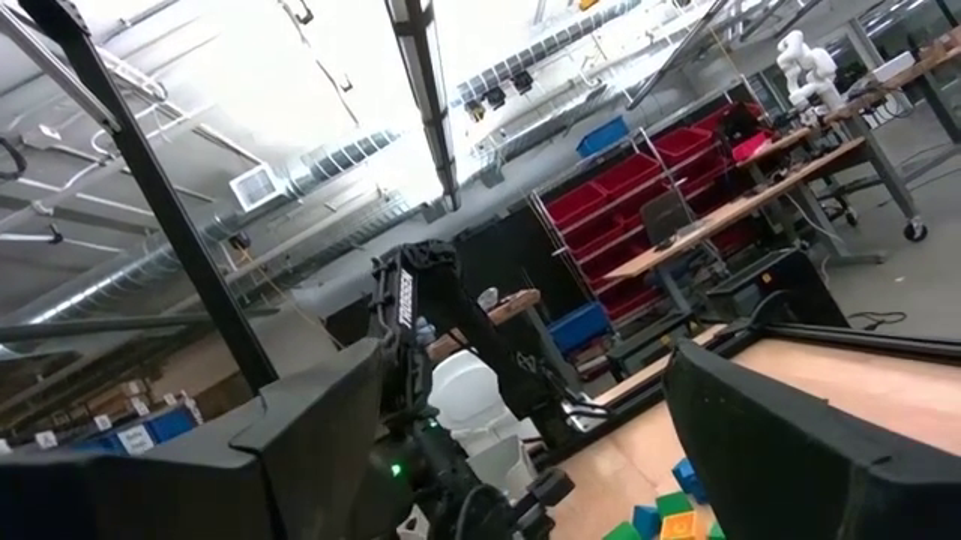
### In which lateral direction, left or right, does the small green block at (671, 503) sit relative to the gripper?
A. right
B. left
A.

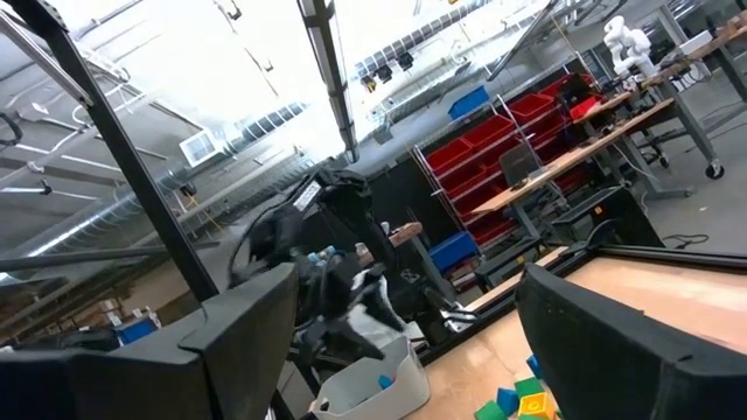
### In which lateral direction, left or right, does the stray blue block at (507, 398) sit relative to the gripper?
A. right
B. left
A.

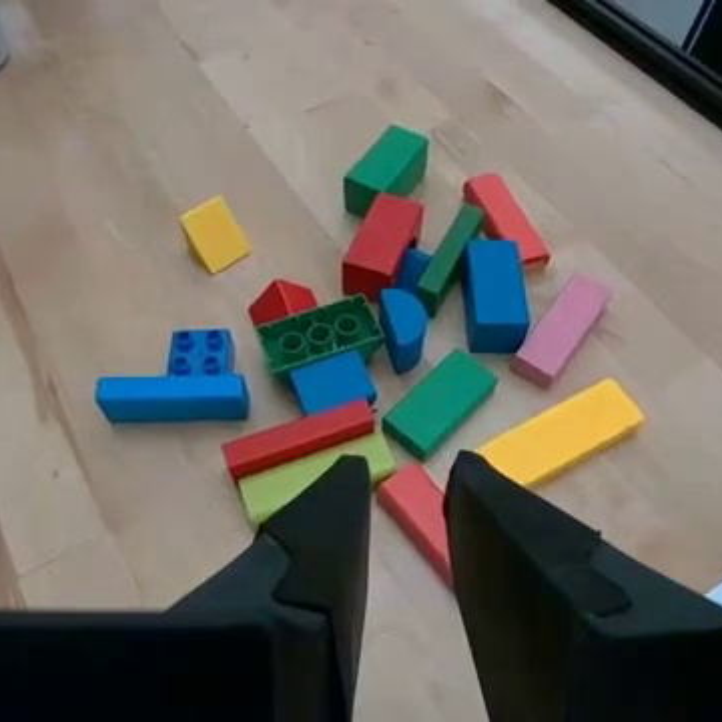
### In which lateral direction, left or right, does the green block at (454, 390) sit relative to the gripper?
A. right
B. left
A.

